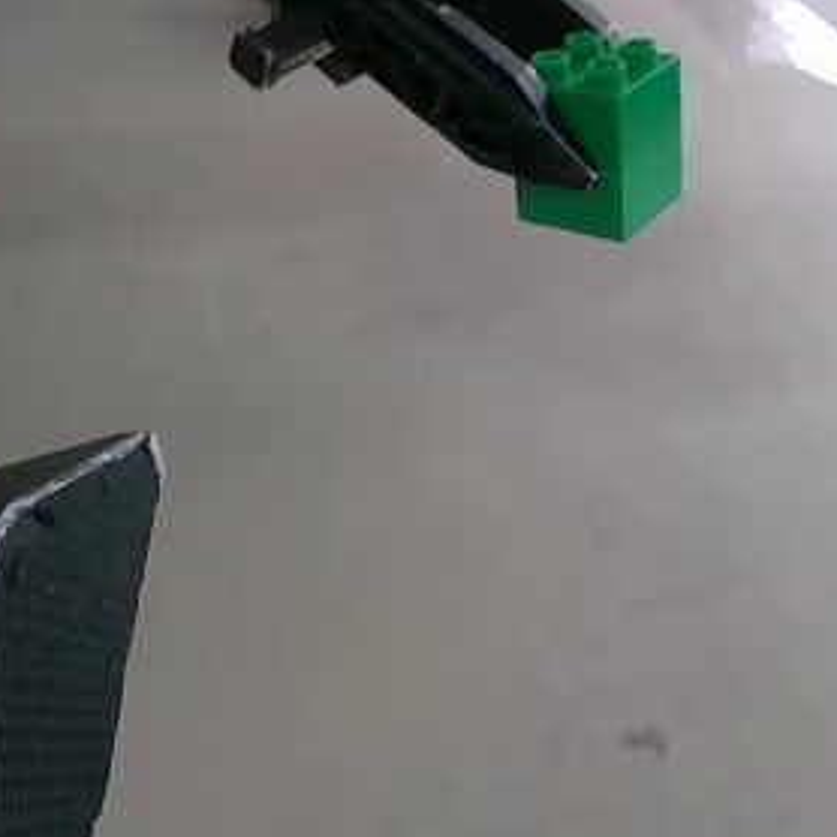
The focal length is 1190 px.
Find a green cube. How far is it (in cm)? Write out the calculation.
Pixel: (618, 100)
Opposite edges: (594, 237), (617, 51)
Size in pixels = sqrt((617 - 594)^2 + (237 - 51)^2) = 187 px
Real size ≈ 4.6 cm
Depth = focal length * real size / size in pixels = 1190 * 4.6 / 187 = 29.3 cm
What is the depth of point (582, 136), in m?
0.29
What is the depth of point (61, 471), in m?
0.09
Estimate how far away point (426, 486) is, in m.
0.29
